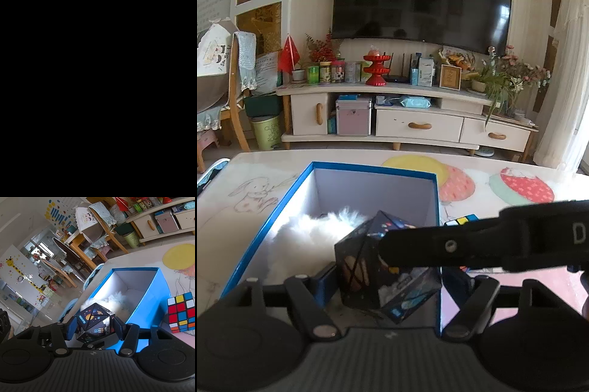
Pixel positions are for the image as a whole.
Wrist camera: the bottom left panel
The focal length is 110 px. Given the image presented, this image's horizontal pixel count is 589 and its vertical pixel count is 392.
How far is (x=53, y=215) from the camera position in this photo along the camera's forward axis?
208.5 cm

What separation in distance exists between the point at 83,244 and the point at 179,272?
1.683 meters

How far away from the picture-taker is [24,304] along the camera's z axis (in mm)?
3861

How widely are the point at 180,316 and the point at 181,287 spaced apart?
117mm

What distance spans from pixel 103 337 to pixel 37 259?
451.6 cm

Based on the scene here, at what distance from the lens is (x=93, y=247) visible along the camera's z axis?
1587mm

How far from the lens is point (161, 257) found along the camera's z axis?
1.083 feet

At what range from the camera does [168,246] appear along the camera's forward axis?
0.332m

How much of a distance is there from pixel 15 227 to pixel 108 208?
2648 millimetres

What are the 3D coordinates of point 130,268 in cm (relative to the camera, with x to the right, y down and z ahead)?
(8.0, -6.3, 25.7)

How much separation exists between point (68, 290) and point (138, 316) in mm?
2533

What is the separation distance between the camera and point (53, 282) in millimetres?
3312

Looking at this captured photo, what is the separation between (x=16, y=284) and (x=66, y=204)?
283.7 cm

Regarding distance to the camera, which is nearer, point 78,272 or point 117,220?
point 117,220

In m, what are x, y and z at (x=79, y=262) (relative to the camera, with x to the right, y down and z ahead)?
(-0.291, -0.524, 1.773)

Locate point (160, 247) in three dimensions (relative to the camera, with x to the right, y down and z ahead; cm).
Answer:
(25.1, -18.4, 36.7)

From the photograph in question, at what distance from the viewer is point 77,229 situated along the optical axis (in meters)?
1.439

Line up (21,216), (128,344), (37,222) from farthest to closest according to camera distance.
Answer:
(37,222) → (21,216) → (128,344)

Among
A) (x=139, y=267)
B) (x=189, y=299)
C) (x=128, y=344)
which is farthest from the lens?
(x=139, y=267)

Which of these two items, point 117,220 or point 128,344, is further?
point 117,220

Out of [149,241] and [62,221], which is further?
[62,221]

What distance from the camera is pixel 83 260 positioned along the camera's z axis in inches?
64.95

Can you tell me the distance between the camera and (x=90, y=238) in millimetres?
1468
